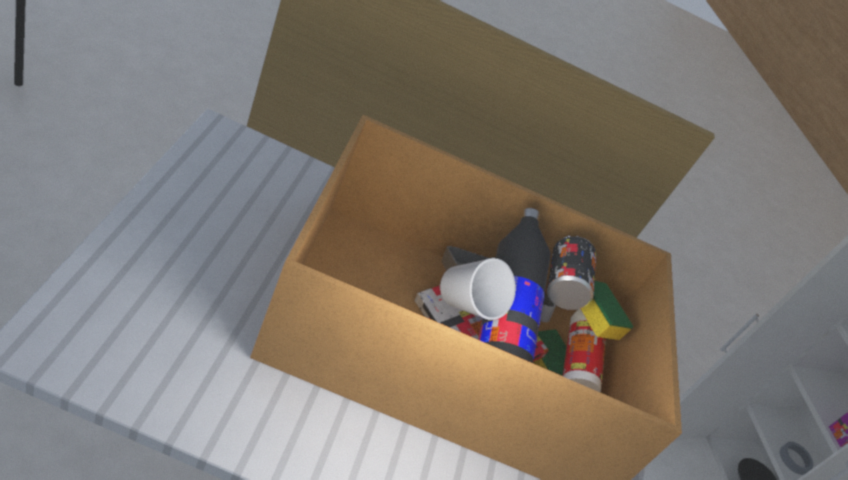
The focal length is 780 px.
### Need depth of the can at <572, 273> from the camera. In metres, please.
About 1.25 m from the camera.

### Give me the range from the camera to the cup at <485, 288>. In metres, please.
1.21 m.

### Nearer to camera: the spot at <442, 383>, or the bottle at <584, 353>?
Pretty sure it's the spot at <442, 383>.

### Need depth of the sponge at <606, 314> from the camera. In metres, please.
Estimated at 1.31 m.

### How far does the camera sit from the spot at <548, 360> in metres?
It's about 1.37 m away.

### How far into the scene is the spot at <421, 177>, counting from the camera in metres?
That's 1.39 m.

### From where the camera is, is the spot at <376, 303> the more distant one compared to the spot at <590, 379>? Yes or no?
no

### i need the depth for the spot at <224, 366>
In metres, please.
Estimated at 1.16 m.

